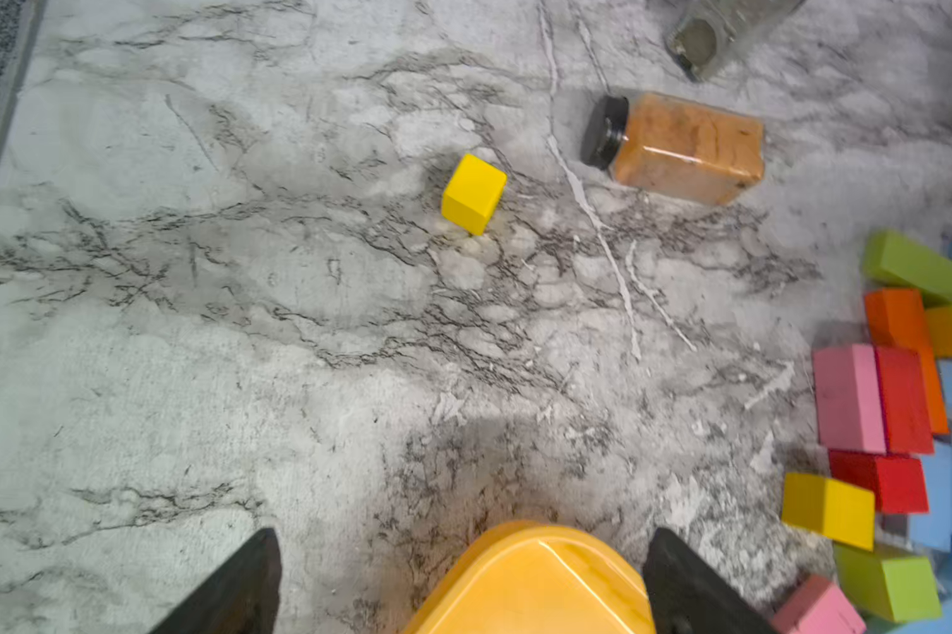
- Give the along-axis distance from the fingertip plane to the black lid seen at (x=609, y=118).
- 214 millimetres
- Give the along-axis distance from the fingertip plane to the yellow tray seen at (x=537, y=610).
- 75 millimetres
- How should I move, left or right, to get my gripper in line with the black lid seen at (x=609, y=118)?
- right
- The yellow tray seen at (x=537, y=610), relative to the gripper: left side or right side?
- right
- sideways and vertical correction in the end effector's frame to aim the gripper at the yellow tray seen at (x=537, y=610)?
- 45 millimetres right, then 155 millimetres down
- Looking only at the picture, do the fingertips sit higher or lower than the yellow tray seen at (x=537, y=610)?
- higher
